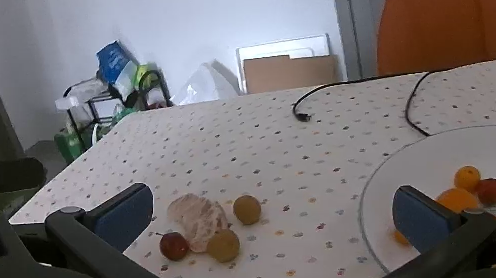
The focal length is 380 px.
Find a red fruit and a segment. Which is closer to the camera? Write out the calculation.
Red fruit: at (174, 246), depth: about 29.9 cm
Segment: at (199, 218), depth: about 33.0 cm
Compare the depths: 29.9 < 33.0
Answer: red fruit
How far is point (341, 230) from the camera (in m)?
0.294
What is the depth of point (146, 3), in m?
1.900
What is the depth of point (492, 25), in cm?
67.0
